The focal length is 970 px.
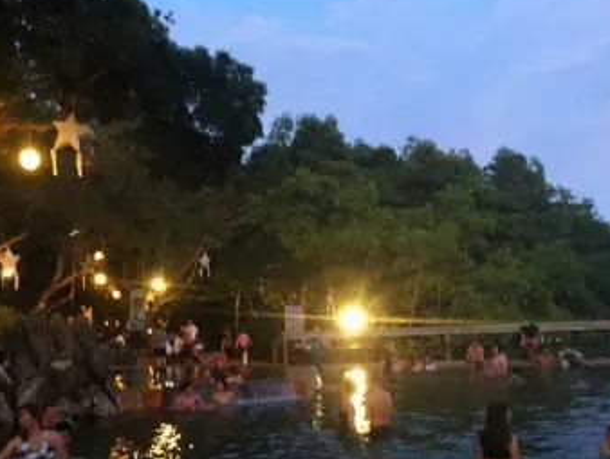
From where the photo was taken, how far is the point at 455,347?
63.1 metres

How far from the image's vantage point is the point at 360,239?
183 feet

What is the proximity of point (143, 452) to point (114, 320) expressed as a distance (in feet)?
107

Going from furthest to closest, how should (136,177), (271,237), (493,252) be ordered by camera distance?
(493,252) → (271,237) → (136,177)

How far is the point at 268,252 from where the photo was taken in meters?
53.4

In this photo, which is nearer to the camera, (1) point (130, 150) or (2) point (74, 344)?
(2) point (74, 344)

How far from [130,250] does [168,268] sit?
2721mm

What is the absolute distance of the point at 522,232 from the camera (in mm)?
75259

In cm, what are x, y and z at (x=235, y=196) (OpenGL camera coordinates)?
(-356, 170, -4960)

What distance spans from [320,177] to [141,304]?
15.1 m

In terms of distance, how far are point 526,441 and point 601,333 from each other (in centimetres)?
5438

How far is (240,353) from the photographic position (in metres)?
45.4

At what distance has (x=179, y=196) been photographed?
143 ft

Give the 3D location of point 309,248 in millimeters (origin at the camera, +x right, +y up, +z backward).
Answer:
(235, -1074, -54639)

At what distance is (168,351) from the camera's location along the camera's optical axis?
4006cm

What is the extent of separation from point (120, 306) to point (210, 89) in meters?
33.9

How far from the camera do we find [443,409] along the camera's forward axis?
29240 millimetres

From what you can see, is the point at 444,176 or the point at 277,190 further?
the point at 444,176

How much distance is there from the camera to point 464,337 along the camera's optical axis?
206 feet

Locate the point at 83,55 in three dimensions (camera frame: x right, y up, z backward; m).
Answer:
(-4.14, 3.26, -18.07)

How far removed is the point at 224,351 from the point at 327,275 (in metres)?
13.3

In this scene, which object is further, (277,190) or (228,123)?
(277,190)

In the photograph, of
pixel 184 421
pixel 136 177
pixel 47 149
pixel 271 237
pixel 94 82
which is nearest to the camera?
pixel 94 82
